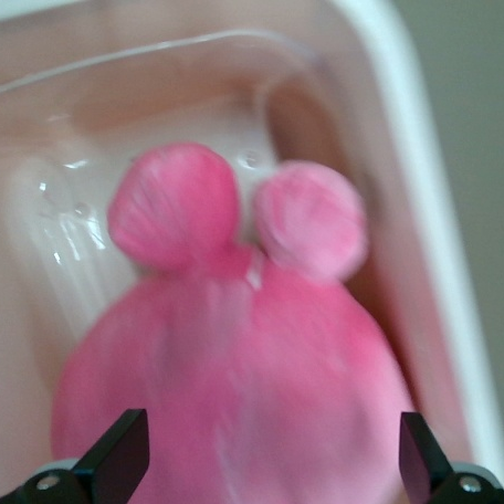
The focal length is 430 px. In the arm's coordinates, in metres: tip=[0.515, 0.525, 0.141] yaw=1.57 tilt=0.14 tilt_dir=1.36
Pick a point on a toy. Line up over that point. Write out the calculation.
Toy: at (265, 378)
Spot straight below the gripper: (274, 397)
Gap right in the image ≈ -0.003 m
Gap up in the image ≈ 0.007 m
Image right, in the arm's axes = (cos(yaw), sin(yaw)) = (cos(1.57), sin(1.57)) = (0.001, 1.000)
Image up, in the arm's axes = (-sin(yaw), cos(yaw)) = (-1.000, 0.001)
Move = gap right × image right + gap up × image up = -0.003 × (0.001, 1.000) + 0.007 × (-1.000, 0.001) = (-0.007, -0.003) m
New position = tip + move = (0.515, 0.525) + (-0.007, -0.003) = (0.508, 0.522) m
Distance to move = √((-0.007)² + (-0.003)²) = 0.008 m
Lined up before moving (within 0.02 m)? 0.008 < 0.02, so yes
